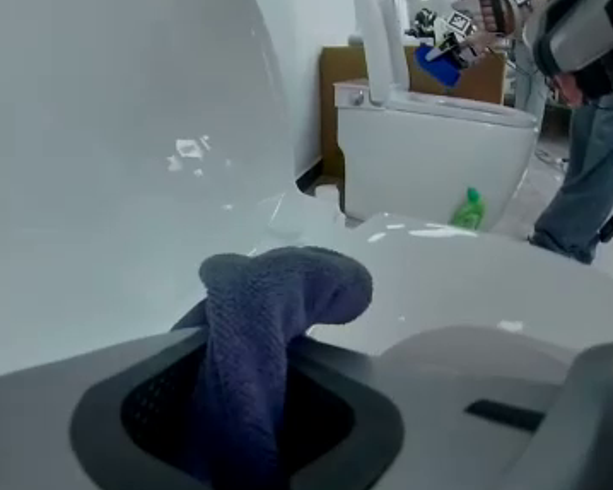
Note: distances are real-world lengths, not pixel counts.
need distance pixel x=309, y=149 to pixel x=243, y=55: around 104.1cm
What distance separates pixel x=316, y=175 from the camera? around 131.9cm
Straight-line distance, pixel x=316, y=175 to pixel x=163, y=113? around 123.3cm
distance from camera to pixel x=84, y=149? around 8.9cm
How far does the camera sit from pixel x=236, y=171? around 18.9cm
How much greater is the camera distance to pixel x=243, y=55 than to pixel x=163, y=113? around 5.2cm
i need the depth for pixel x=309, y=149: around 117.7cm
